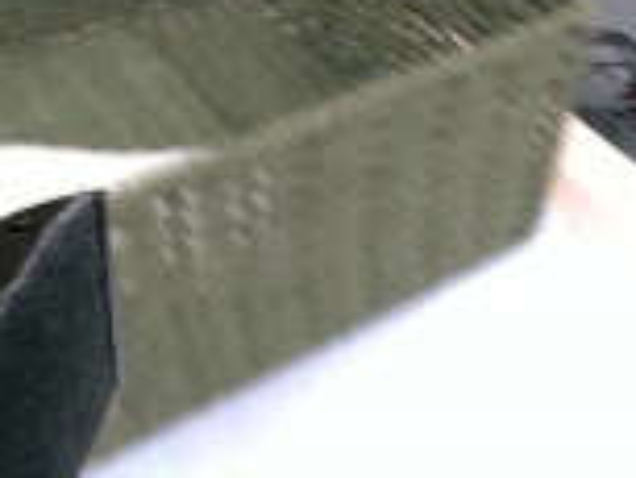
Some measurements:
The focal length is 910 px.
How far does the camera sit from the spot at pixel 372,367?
roughly 35.5 centimetres
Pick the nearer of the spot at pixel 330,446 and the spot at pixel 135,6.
the spot at pixel 330,446
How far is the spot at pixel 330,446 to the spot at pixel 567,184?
roughly 20.0 centimetres
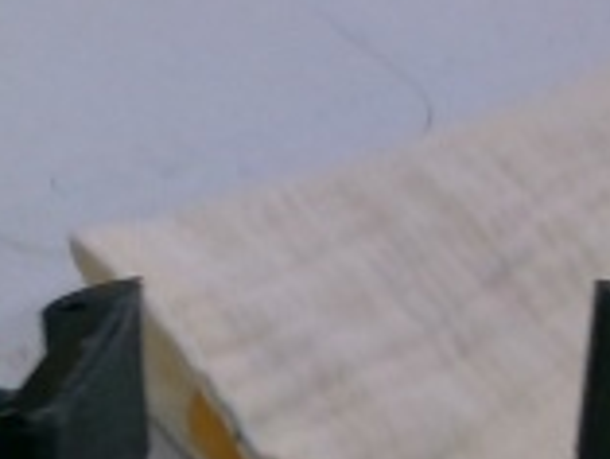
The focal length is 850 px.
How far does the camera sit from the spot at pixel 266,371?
roughly 15.9 centimetres
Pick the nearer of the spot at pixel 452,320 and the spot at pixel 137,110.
the spot at pixel 452,320
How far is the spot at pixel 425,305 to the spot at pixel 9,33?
roughly 15.7 centimetres
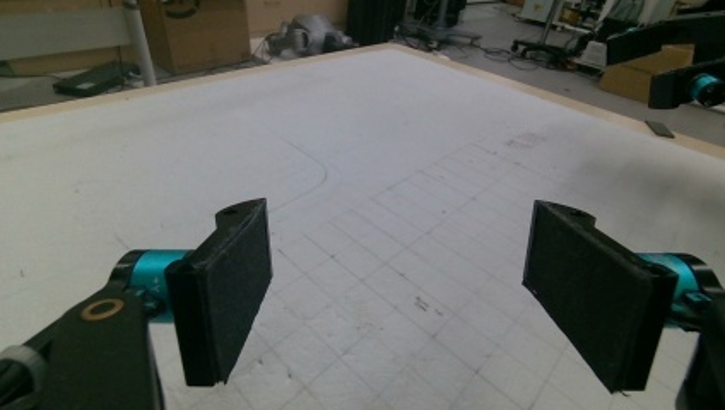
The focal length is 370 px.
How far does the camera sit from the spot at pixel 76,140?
roughly 28.8 centimetres
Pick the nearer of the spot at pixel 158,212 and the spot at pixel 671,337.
the spot at pixel 671,337
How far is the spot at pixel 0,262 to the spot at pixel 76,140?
roughly 13.3 centimetres
